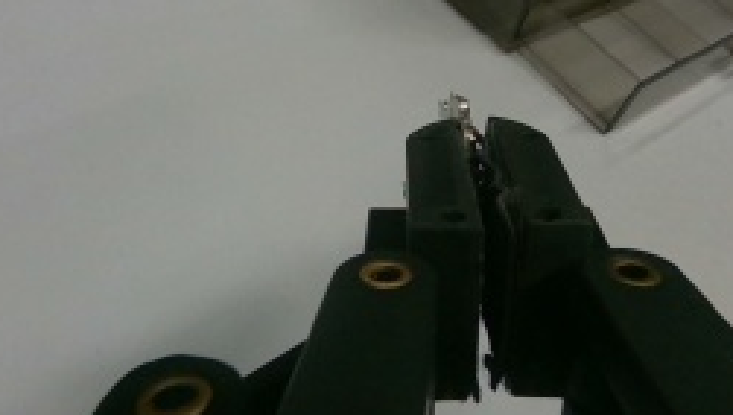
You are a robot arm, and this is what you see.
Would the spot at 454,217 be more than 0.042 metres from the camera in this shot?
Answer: Yep.
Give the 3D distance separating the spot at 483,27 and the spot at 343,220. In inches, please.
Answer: I'd say 5.2 inches.
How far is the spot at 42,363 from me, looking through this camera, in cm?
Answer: Roughly 18.5 centimetres.
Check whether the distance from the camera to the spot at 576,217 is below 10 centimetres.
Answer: Yep.
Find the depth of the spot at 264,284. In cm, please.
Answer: Its depth is about 20.8 centimetres.
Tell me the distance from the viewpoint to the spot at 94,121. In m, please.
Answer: Close to 0.239 metres.
